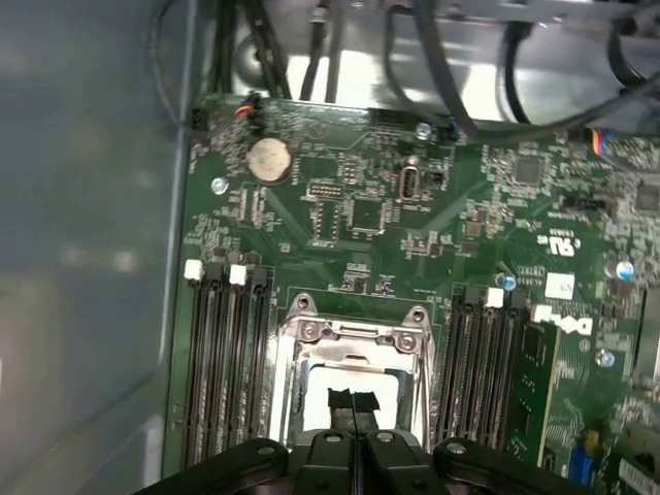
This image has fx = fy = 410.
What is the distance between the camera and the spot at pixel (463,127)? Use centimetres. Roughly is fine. Approx. 17 cm
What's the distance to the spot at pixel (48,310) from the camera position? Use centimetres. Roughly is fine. Approx. 12 cm
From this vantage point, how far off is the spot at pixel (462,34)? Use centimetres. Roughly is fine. Approx. 21 cm
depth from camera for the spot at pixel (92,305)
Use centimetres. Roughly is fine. Approx. 14 cm
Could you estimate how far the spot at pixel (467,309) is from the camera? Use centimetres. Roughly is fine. Approx. 19 cm
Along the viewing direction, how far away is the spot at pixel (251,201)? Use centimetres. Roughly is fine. Approx. 20 cm
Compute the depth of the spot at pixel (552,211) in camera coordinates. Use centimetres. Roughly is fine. Approx. 20 cm
